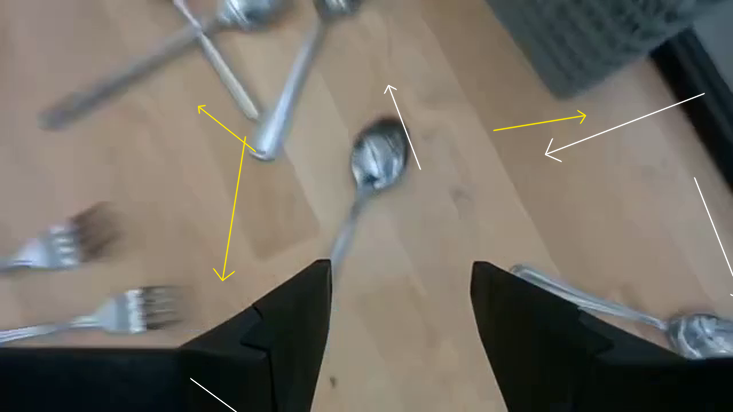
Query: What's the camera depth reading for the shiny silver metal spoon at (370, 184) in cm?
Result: 26.3 cm
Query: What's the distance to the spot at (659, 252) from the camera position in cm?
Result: 27.1 cm
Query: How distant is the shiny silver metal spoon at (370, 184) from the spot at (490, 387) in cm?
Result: 15.9 cm
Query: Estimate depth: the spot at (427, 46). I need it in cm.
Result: 28.5 cm
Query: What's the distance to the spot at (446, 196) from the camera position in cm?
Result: 26.6 cm
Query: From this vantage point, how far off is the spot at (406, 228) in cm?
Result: 26.0 cm
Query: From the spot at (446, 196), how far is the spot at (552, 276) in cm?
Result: 9.5 cm
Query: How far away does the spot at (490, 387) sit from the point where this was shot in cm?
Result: 24.6 cm
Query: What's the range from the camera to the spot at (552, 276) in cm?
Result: 26.2 cm
